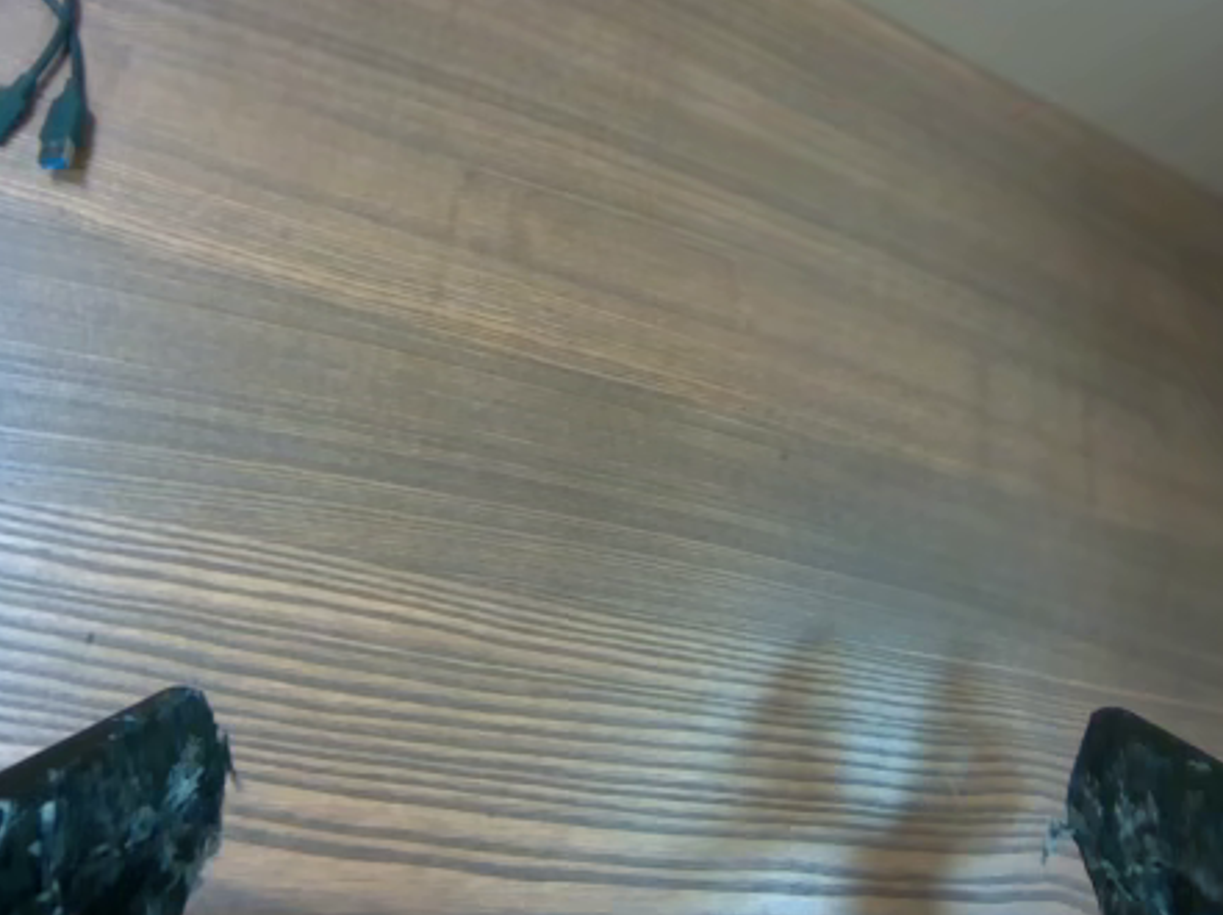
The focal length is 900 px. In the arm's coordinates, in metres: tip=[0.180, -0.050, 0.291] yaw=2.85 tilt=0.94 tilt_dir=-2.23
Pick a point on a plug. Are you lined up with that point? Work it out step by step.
Plug: at (67, 117)
Spot straight below the gripper: (305, 783)
Offset right in the image ≈ -0.139 m
Offset up in the image ≈ 0.265 m
Image right, in the arm's axes = (cos(yaw), sin(yaw)) = (cos(2.85), sin(2.85)) = (-0.958, 0.287)
Image up, in the arm's axes = (-sin(yaw), cos(yaw)) = (-0.287, -0.958)
Move = offset right × image right + offset up × image up = -0.139 × (-0.958, 0.287) + 0.265 × (-0.287, -0.958) = (0.057, -0.294) m
New position = tip + move = (0.180, -0.050) + (0.057, -0.294) = (0.237, -0.344) m
Distance to move = √(0.057² + (-0.294)²) = 0.299 m
Lined up (within 0.02 m)? 0.299 ≥ 0.02, so no
